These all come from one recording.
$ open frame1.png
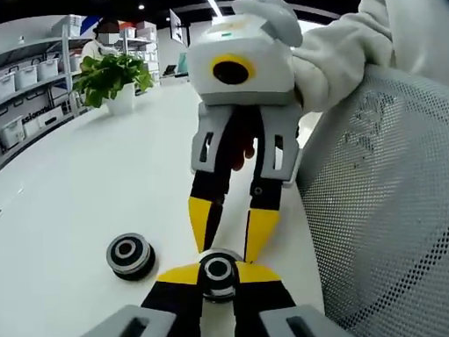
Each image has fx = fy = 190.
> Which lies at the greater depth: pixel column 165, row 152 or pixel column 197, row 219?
pixel column 165, row 152
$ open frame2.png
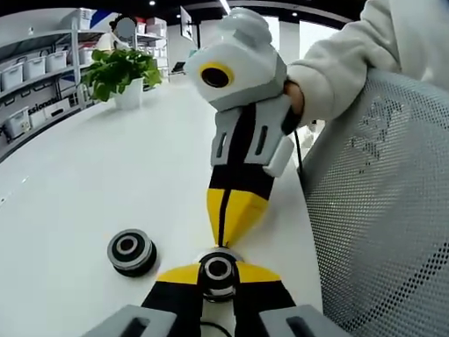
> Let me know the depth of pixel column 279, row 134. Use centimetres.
13.7 cm
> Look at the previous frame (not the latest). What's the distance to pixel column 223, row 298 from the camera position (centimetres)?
10.9 cm
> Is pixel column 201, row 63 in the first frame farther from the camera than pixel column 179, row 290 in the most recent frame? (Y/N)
Y
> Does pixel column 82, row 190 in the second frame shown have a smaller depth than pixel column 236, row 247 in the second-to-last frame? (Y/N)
N
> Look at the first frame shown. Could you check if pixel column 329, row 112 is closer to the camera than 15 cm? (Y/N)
N
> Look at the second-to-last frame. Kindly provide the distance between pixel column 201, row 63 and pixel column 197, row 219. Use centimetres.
11.7 cm
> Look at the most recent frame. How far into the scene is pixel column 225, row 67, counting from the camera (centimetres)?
12.9 cm
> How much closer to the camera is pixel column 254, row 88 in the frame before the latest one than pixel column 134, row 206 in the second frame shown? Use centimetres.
8.3 cm
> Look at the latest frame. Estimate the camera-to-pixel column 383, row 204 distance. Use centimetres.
12.5 cm
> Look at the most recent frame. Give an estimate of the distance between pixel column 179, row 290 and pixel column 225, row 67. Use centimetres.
14.8 cm
